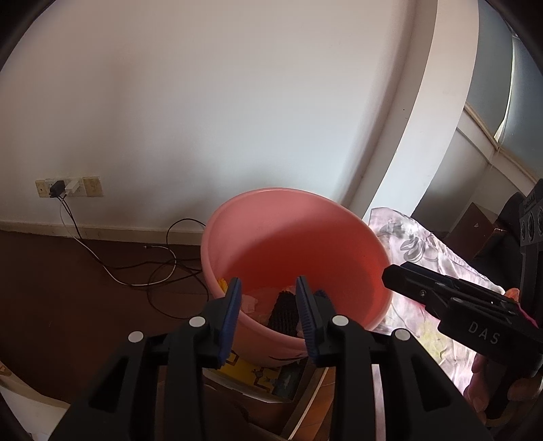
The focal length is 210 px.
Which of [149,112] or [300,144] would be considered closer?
[149,112]

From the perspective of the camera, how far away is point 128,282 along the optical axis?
2.120 feet

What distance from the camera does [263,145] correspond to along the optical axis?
62.0cm

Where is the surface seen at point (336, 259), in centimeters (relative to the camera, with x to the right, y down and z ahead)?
(10.5, 4.7, 31.7)

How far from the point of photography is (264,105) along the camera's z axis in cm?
53.2

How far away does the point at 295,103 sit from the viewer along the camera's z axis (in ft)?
1.763

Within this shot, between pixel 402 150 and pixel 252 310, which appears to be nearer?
pixel 252 310

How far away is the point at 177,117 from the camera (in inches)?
20.01

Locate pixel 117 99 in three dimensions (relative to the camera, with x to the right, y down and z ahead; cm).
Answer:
(-46.2, -39.3, 40.7)

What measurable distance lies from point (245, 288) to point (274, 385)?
194 mm

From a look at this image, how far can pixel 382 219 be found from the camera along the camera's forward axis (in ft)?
1.140

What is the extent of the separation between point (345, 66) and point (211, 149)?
1.630 ft

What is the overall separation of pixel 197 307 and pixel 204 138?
1.828 feet

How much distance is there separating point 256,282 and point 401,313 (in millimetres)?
257

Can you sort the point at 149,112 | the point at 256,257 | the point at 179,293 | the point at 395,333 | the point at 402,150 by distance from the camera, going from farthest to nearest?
1. the point at 179,293
2. the point at 402,150
3. the point at 149,112
4. the point at 256,257
5. the point at 395,333

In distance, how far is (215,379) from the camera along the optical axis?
44.9 cm

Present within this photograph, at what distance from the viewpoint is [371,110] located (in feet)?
1.838

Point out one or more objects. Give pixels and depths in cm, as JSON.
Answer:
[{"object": "pink bucket", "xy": [291, 221], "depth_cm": 33.0}]
